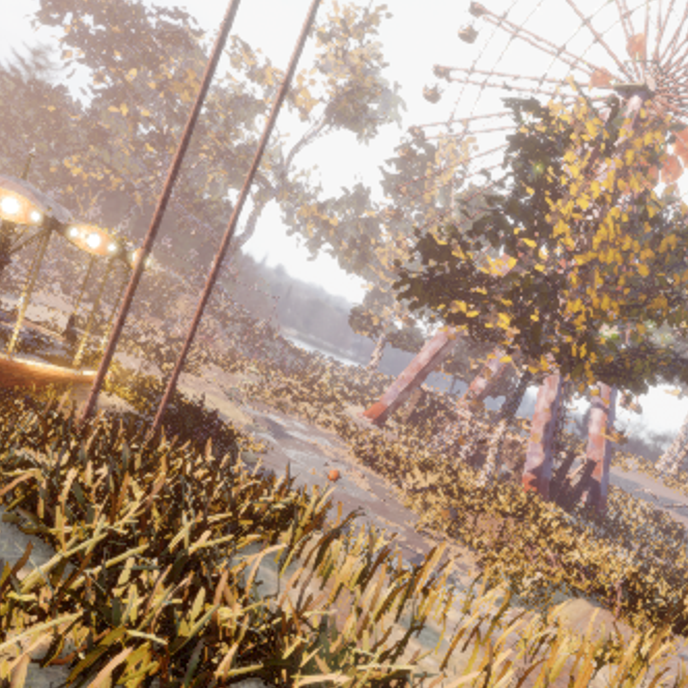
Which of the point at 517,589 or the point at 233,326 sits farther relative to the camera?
the point at 233,326

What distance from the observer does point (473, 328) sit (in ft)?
109

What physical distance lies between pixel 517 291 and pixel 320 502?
1735cm

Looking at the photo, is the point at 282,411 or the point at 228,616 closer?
the point at 228,616

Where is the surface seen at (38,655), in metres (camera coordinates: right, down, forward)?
(-2.83, 2.89, 5.69)

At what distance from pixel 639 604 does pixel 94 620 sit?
15854 millimetres

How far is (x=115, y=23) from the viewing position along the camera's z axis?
53986 mm

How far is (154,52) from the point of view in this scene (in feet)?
193

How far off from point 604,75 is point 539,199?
87.7 feet

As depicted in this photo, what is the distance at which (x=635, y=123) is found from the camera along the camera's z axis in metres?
45.8

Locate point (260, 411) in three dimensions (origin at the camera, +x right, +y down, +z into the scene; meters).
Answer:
(-4.70, 3.98, 36.66)

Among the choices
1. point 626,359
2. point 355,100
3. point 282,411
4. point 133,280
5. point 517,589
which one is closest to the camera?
point 133,280

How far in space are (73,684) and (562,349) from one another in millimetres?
24570

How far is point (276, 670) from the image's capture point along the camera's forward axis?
6813mm

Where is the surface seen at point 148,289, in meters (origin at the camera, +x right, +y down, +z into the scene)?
(-18.14, -4.56, 62.36)

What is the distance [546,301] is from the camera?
26437 mm

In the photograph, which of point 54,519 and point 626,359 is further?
point 626,359

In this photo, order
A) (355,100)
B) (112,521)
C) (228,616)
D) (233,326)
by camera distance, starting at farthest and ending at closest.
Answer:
(355,100)
(233,326)
(112,521)
(228,616)

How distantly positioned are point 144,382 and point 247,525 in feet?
47.9

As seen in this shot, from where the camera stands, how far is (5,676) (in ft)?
15.0

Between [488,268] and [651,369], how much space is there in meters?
8.63

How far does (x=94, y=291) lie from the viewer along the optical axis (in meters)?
54.1

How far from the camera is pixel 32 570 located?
665 centimetres
